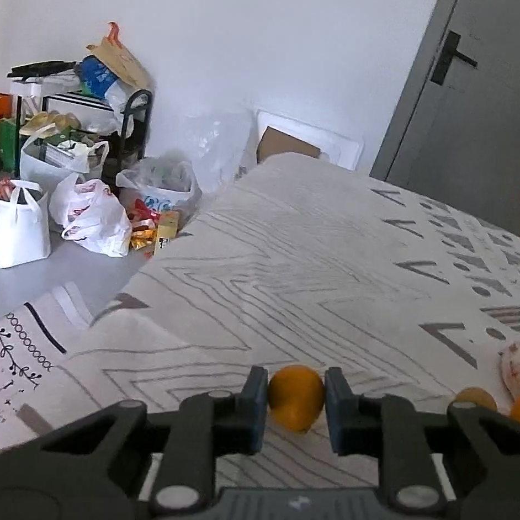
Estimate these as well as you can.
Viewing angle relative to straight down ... 59°
